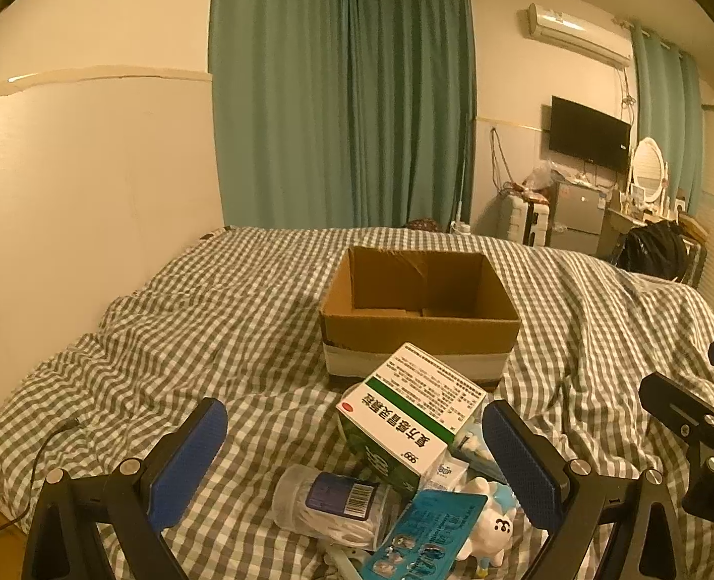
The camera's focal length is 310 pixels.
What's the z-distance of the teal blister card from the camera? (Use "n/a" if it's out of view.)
About 167 millimeters.
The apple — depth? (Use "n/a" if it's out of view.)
n/a
